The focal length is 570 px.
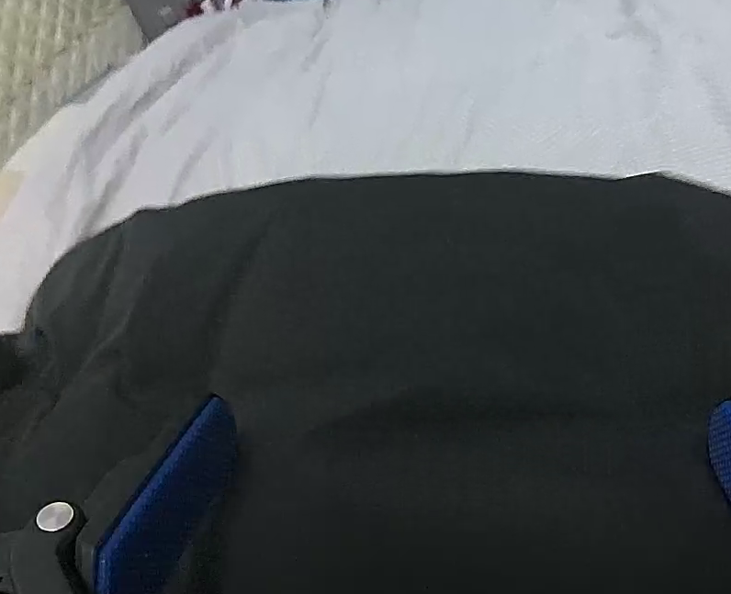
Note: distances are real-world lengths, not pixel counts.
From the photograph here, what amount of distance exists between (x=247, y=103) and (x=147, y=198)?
18.4 centimetres

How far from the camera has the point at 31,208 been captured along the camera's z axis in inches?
25.66

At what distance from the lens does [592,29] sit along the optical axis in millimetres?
472

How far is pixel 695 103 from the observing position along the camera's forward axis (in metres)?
0.345

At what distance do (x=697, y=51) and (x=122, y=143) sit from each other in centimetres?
71.9

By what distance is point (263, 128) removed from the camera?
62.2 centimetres

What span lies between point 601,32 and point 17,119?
3.536ft

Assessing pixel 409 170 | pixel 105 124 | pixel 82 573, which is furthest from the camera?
pixel 105 124

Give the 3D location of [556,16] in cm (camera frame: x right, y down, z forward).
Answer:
(19.7, -29.9, 52.2)

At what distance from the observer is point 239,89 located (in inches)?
29.10

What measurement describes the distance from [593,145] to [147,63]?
0.757m

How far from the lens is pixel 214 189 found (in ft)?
1.858

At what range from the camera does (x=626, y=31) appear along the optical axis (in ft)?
1.464

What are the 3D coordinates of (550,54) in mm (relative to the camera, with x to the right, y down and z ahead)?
(170, -228, 475)

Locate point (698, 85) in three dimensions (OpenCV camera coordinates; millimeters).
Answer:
(251, -160, 355)

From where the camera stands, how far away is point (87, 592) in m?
0.065

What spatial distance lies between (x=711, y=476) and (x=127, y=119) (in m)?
0.843

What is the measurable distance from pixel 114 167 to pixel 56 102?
0.529 meters

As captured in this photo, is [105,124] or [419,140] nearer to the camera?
[419,140]

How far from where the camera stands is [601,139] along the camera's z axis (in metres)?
0.367

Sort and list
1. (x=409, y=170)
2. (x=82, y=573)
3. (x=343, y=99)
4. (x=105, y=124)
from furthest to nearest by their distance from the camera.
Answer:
(x=105, y=124), (x=343, y=99), (x=409, y=170), (x=82, y=573)

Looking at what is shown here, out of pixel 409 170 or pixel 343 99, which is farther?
pixel 343 99
